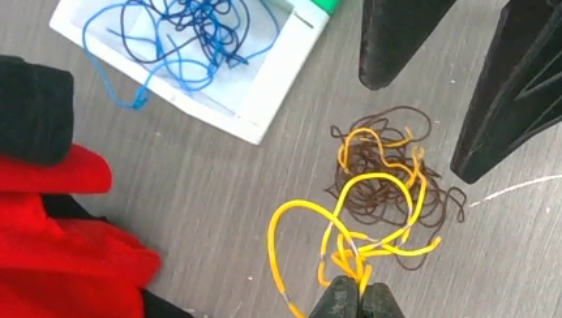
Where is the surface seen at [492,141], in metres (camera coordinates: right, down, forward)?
(0.070, -0.006, 0.181)

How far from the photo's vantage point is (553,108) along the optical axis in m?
0.182

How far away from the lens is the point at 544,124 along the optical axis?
183 millimetres

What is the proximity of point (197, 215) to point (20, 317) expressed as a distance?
0.181m

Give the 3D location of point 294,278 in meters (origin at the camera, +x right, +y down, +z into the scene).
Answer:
(0.012, 0.104, 0.486)

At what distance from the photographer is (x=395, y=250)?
1.485 feet

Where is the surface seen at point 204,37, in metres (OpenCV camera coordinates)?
(-0.062, -0.101, 0.504)

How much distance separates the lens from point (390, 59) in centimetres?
23.1

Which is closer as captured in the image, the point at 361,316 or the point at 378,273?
the point at 361,316

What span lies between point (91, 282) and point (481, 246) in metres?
0.310

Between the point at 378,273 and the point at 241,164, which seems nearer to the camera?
the point at 378,273

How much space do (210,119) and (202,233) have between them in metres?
0.120

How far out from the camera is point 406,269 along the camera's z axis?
454 millimetres

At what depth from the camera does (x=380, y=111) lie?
0.471m

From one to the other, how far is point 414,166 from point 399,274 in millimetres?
91

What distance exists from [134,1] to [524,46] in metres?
0.395

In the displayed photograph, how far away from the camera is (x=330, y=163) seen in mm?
482

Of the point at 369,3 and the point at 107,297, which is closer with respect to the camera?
the point at 369,3

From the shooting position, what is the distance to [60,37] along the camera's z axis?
58.1 centimetres

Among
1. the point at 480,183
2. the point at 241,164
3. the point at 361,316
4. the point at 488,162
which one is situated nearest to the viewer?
the point at 361,316

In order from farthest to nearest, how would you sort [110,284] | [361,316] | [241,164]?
1. [241,164]
2. [110,284]
3. [361,316]

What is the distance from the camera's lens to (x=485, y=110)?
0.173 meters

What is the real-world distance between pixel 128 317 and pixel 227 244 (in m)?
0.103
